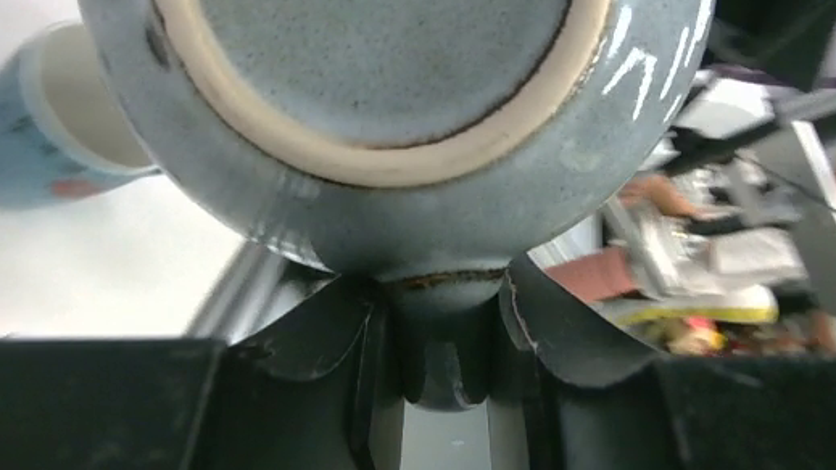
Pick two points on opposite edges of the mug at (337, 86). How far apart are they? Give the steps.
Actual size ≈ 7.3 cm
Opposite edges: (115, 86), (688, 86)
Apparent size = 688 - 115 = 573 px
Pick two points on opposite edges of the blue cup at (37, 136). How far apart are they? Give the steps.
Actual size ≈ 7.0 cm
Opposite edges: (2, 68), (70, 199)
Apparent size = √((70 - 2)² + (199 - 68)²) = 148 px
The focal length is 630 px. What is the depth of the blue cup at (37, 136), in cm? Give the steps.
Depth = focal length × actual size / apparent size = 630 × 7.0 / 148 = 29.8 cm
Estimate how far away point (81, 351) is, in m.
0.036
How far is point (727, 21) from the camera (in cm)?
22.7
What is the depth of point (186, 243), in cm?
43.7
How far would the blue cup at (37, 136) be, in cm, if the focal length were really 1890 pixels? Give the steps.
Depth = focal length × actual size / apparent size = 1890 × 7.0 / 148 = 89.4 cm
